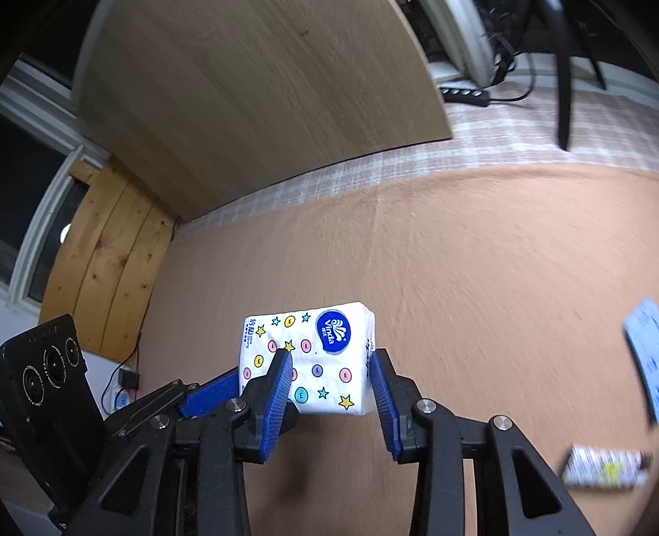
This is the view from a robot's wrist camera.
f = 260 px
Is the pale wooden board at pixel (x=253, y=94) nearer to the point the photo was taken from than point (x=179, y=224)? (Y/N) Y
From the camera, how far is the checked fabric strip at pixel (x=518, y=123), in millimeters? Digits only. 171
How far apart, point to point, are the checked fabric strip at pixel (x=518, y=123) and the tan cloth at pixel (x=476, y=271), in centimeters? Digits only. 16.8
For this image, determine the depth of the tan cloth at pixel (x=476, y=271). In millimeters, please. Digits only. 151
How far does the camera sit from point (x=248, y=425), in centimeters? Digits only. 6.6
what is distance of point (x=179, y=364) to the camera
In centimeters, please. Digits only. 31.5
